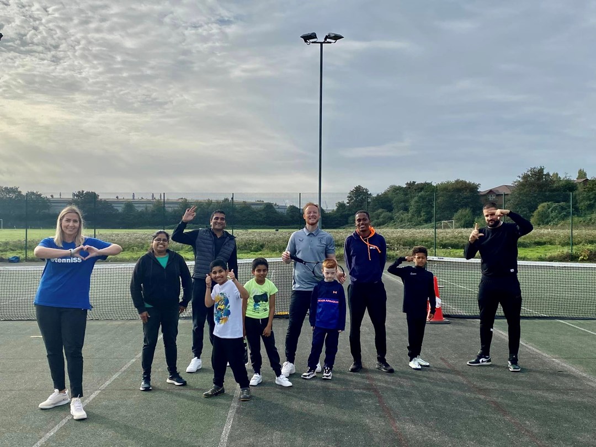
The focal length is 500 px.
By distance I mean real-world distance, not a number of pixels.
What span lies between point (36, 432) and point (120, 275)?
14607mm

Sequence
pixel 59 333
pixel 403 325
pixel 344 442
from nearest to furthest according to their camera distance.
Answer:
pixel 344 442, pixel 59 333, pixel 403 325

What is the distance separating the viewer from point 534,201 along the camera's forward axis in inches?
1053

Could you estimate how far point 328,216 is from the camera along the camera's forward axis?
76.2 feet

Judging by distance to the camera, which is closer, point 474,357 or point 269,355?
point 269,355

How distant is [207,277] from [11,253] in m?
24.9

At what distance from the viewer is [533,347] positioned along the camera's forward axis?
7.34 metres

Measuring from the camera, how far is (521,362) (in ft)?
21.4

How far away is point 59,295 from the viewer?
476cm

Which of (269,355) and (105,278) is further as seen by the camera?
(105,278)

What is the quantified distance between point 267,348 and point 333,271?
114 centimetres

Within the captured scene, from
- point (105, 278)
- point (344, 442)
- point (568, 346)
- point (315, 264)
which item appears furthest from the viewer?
point (105, 278)

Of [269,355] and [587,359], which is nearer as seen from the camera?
[269,355]

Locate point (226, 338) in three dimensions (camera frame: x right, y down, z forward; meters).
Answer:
(-0.72, 1.16, 5.09)

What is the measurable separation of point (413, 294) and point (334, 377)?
140 centimetres

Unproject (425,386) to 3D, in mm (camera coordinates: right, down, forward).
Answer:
(1399, 1786, 5508)

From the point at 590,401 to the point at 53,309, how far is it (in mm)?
5353

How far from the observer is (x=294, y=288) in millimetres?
5910

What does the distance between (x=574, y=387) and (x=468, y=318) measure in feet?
13.2

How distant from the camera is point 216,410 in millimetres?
4781

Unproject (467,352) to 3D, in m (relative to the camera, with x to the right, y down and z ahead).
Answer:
(2.36, 1.80, 6.99)

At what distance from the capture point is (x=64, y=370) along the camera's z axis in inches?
196

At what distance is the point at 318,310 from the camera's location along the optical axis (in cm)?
571
